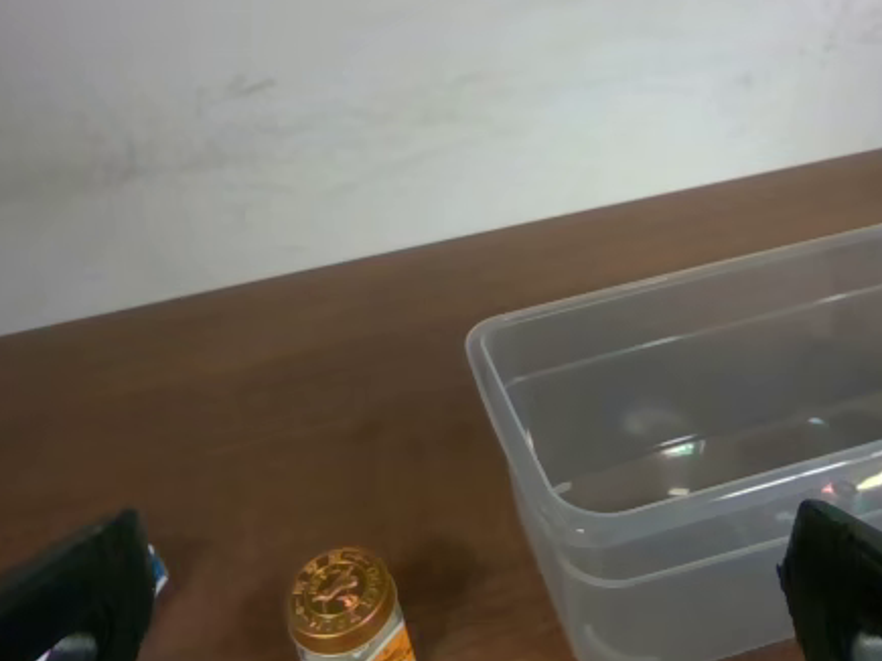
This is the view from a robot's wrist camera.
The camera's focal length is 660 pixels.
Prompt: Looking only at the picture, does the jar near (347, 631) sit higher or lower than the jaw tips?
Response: lower

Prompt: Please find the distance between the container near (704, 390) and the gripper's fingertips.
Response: 27.2 centimetres

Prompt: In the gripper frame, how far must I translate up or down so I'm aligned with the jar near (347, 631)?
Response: 12.8 centimetres down

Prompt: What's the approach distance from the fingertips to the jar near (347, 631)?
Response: 8.3 centimetres

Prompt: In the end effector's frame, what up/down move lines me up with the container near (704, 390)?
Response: 11.5 centimetres down

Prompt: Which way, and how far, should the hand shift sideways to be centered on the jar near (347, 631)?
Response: 4.3 centimetres left

